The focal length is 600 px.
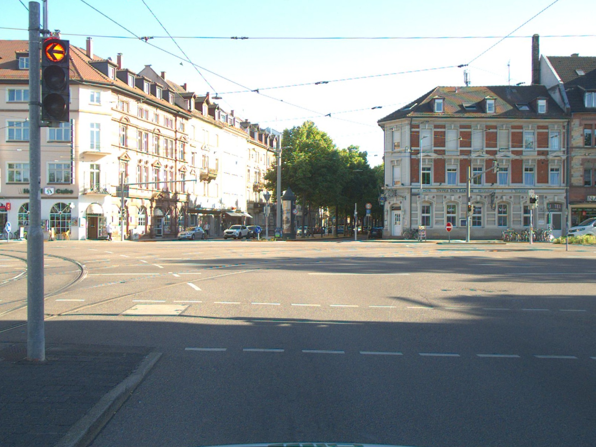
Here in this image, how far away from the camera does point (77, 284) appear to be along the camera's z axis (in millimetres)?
13473

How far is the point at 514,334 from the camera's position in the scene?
27.6 ft

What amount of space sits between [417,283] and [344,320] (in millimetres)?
6046

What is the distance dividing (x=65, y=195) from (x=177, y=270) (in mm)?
43747

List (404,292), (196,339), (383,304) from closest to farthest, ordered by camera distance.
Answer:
(196,339) → (383,304) → (404,292)

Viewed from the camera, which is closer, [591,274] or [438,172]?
[591,274]

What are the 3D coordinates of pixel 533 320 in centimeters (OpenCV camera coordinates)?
(371, 146, 957)

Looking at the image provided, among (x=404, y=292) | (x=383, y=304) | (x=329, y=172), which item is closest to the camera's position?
(x=383, y=304)

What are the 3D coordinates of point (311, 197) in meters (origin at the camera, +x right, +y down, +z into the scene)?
(1.70, -3.10, 74.49)

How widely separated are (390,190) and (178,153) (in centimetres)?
2787

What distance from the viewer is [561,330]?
884 cm

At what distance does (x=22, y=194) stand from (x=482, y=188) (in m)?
43.9

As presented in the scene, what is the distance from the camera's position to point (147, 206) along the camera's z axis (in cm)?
6612

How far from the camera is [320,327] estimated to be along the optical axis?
8484 millimetres

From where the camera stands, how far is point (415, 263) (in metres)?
20.8

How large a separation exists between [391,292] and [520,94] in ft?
181

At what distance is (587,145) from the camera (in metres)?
59.0

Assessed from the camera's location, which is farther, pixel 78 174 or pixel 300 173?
pixel 300 173

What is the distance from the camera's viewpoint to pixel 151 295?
11.4m

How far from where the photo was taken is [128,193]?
57.7 metres

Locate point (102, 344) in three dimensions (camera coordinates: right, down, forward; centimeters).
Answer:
(-228, 135, 698)

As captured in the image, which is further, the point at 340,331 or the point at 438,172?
the point at 438,172

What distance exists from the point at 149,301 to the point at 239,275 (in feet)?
17.2
